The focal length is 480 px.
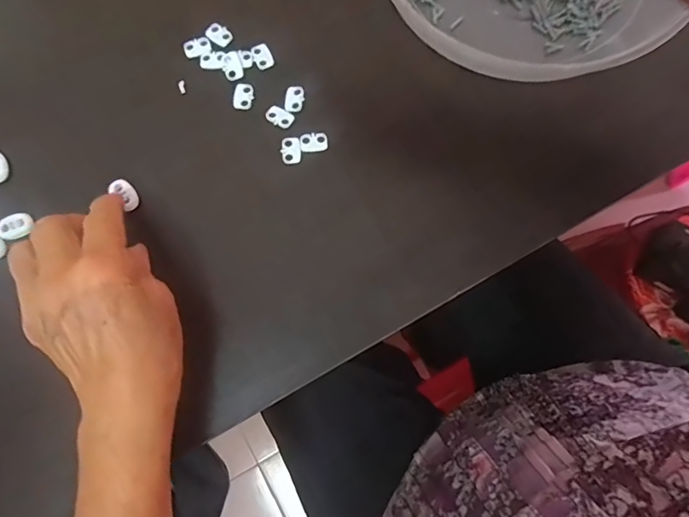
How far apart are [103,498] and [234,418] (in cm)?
34.5

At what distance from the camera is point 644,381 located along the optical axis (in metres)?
0.371

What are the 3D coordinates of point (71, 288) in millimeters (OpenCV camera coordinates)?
(-131, 15, 229)

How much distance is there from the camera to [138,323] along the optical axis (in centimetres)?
23.8

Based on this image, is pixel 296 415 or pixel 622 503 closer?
pixel 622 503

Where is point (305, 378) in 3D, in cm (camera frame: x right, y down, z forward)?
(-5.0, 15.6, 62.2)

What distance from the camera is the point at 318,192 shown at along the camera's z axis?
612 millimetres

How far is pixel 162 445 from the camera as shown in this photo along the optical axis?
24.0 cm

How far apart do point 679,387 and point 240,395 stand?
44.2 centimetres

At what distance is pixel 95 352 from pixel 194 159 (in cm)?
36.4

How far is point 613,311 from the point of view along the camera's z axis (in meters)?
0.472

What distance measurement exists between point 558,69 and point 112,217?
11.38 inches

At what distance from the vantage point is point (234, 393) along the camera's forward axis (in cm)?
57.5

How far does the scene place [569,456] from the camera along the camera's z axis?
299 millimetres

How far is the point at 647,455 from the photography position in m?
0.230

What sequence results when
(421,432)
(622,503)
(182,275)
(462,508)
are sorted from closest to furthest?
(622,503) < (462,508) < (421,432) < (182,275)

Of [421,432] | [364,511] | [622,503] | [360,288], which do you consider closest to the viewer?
[622,503]

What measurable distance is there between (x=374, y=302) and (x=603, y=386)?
0.322m

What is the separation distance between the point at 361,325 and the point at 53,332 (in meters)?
0.444

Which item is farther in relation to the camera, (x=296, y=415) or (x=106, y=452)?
(x=296, y=415)

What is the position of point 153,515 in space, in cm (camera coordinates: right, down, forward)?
(-9.2, 12.4, 23.0)

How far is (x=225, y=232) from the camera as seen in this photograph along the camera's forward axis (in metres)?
0.590

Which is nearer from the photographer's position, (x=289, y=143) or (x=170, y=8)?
(x=289, y=143)
